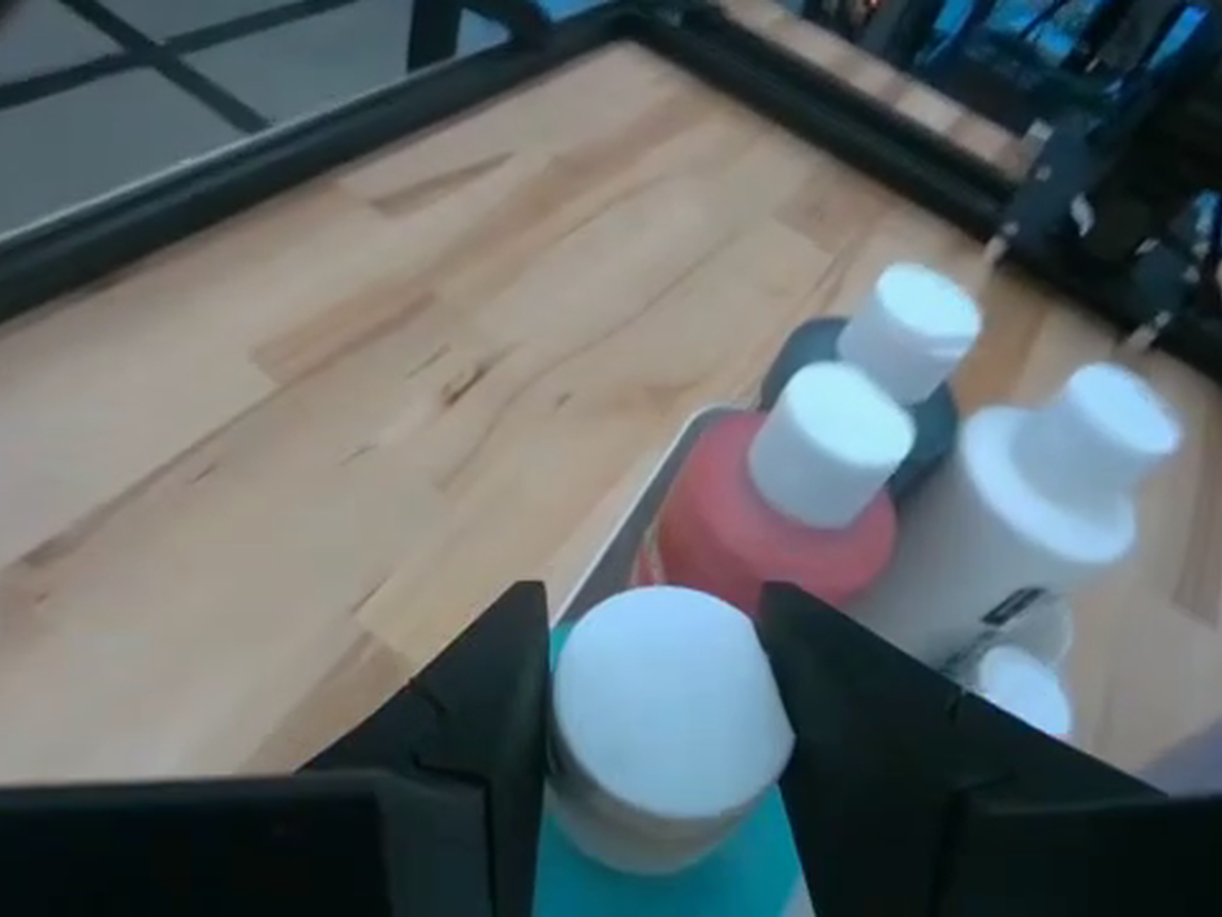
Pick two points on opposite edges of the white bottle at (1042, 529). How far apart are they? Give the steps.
Actual size ~ 4.4 cm
Endpoints: (947, 464), (1103, 570)
Size in pixels = sqrt((1103 - 947)**2 + (570 - 464)**2) = 189 px
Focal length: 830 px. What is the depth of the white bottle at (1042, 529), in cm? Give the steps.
Depth = focal length * actual size / size in pixels = 830 * 4.4 / 189 = 19.3 cm
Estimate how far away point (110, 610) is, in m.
0.268
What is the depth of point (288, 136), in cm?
41.5
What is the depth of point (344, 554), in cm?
30.1
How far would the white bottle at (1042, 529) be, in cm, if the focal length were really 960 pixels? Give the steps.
Depth = focal length * actual size / size in pixels = 960 * 4.4 / 189 = 22.3 cm
